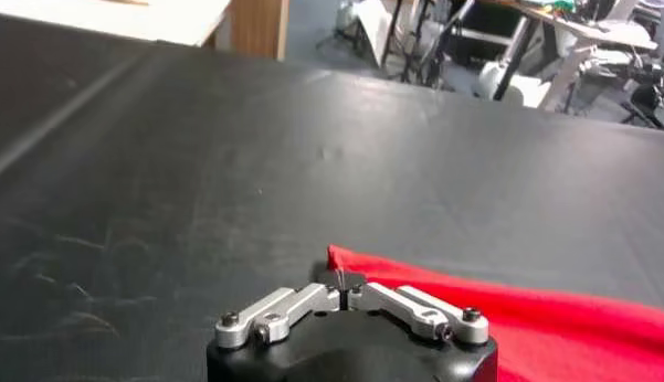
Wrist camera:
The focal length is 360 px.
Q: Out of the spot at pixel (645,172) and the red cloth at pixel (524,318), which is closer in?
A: red cloth at pixel (524,318)
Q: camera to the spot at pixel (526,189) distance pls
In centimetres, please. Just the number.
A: 37.7
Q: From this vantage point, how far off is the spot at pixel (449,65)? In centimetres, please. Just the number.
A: 349.5
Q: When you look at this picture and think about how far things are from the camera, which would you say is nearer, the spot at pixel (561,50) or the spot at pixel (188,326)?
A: spot at pixel (188,326)
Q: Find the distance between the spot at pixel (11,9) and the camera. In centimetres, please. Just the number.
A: 49.1
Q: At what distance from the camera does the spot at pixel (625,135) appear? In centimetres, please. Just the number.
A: 55.8
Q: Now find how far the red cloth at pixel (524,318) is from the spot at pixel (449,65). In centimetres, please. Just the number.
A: 363.3
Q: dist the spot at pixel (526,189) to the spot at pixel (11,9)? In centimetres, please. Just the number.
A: 70.1
